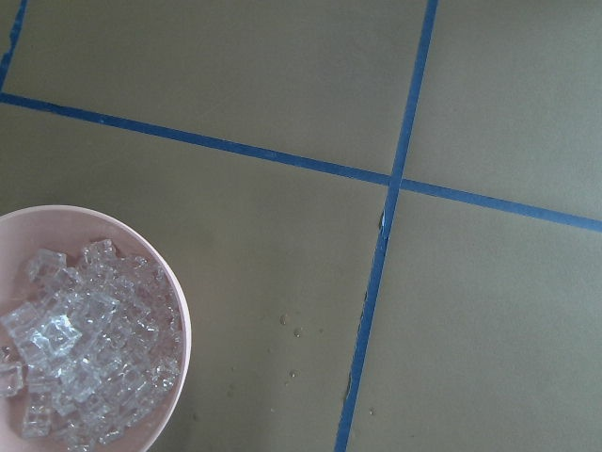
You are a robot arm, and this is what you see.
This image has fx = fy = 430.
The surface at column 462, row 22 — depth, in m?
0.431
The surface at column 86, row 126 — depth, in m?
0.424
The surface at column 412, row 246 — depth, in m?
0.405
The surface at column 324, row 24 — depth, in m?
0.432
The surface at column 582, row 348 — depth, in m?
0.393
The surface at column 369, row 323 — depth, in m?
0.398
